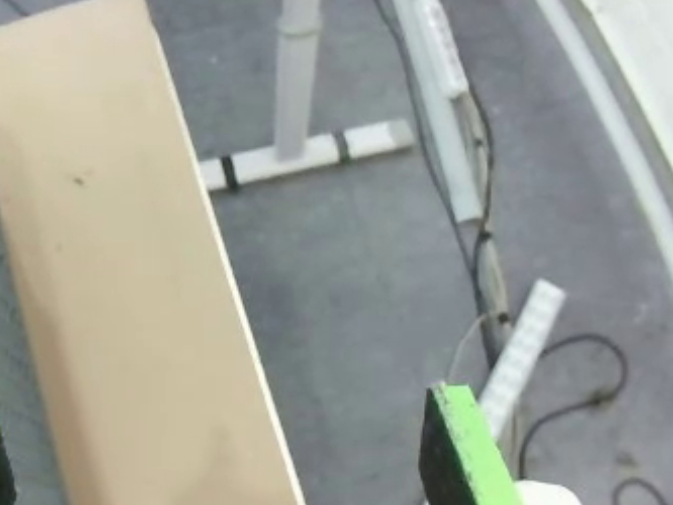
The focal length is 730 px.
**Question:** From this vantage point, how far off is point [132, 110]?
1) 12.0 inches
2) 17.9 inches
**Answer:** 2

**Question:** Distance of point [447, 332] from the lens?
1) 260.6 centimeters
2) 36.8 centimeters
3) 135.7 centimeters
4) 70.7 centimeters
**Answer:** 3

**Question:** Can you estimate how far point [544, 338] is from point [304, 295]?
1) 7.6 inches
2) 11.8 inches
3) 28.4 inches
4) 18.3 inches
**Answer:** 4

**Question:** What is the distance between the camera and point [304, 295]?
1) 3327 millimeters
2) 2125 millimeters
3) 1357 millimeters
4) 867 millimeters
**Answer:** 3

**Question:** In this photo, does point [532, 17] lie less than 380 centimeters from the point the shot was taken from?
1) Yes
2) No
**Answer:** 1

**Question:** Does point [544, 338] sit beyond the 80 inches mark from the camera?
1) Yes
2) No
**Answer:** 2

